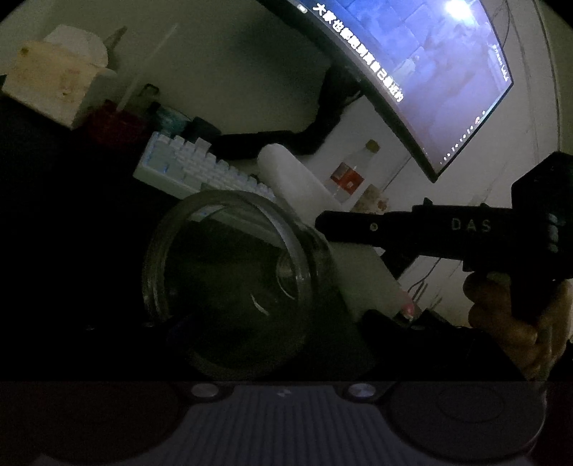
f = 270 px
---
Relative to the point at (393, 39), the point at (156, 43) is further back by 0.07m.
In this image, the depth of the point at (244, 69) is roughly 0.46m.
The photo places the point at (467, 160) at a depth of 0.85m.
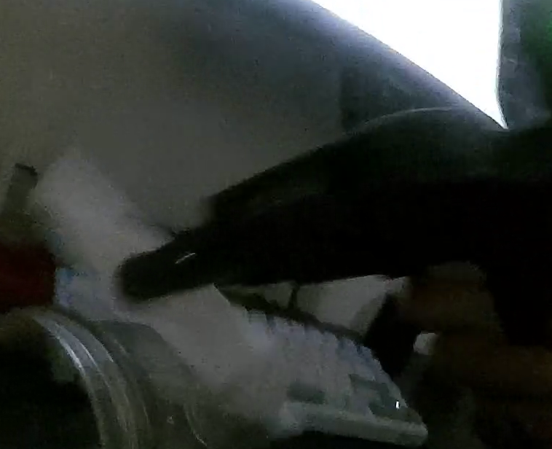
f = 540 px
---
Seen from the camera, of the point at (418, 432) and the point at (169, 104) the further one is the point at (169, 104).
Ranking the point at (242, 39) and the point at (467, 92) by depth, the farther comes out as the point at (242, 39).
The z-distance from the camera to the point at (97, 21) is 0.53m.
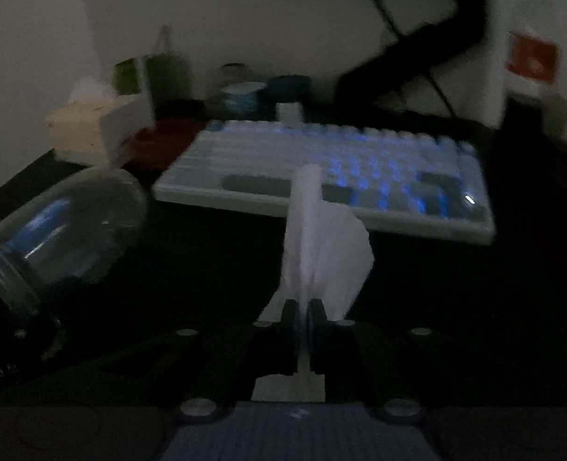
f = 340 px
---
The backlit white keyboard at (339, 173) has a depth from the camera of 0.31m.
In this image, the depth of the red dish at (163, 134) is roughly 0.40m.
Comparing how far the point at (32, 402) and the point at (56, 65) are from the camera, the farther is the point at (56, 65).
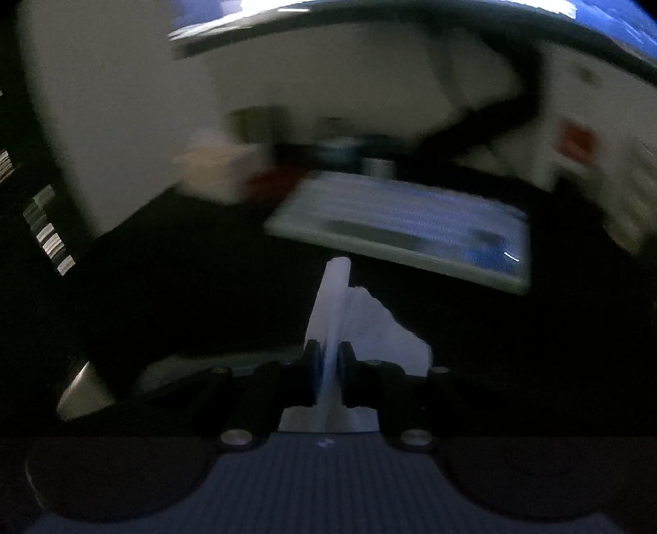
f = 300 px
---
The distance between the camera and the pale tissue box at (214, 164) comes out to 0.42m.
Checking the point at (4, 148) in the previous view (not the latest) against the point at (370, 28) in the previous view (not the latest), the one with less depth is the point at (370, 28) in the previous view (not the latest).
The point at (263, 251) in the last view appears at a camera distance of 0.37m.
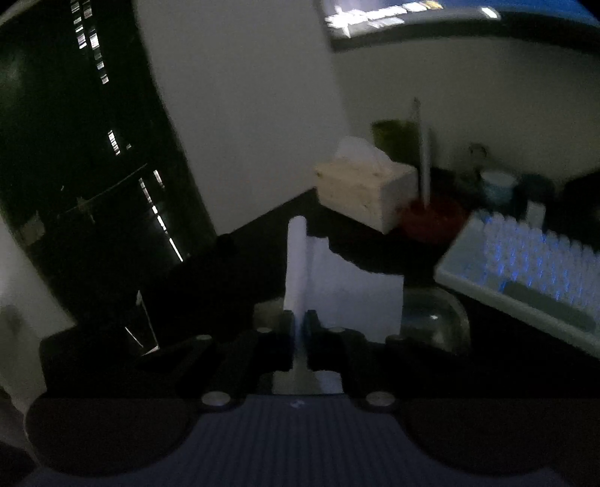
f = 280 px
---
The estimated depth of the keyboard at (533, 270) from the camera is 0.22m.
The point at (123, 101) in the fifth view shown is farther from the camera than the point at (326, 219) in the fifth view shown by 0.39m.
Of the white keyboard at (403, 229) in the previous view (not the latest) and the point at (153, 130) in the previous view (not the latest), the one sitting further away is the point at (153, 130) in the previous view (not the latest).
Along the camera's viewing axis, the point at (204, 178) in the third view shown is 0.32m out.
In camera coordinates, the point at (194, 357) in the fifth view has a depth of 0.07m.
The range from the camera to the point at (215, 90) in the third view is 0.58m.
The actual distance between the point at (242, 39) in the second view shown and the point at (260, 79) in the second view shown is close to 0.05m.
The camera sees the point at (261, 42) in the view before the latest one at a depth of 0.50m.
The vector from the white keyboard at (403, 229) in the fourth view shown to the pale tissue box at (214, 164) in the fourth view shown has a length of 0.29m.
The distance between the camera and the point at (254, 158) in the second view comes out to 0.64m.
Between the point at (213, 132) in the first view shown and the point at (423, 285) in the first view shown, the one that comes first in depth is the point at (213, 132) in the first view shown.
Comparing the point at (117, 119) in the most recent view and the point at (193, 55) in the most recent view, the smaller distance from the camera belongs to the point at (193, 55) in the most recent view.
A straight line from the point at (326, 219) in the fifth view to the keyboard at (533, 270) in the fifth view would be 0.31m long.
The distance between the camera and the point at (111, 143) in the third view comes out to 0.38m.
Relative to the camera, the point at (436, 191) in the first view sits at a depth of 0.89m.
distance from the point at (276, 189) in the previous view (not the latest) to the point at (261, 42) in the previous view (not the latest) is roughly 0.36m
